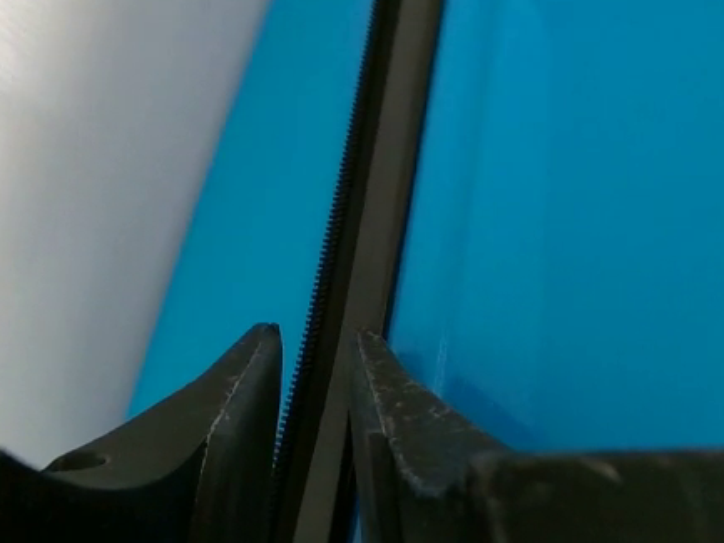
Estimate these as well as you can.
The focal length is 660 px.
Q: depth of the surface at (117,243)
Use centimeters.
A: Close to 23.7 centimeters.
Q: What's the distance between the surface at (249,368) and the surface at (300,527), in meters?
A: I get 0.043 meters.
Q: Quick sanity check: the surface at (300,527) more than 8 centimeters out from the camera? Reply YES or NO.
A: YES
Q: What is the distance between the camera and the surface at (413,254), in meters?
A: I'd say 0.155 meters.
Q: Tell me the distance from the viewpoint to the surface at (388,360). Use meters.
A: 0.118 meters or so.
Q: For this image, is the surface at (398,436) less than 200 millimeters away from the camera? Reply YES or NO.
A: YES
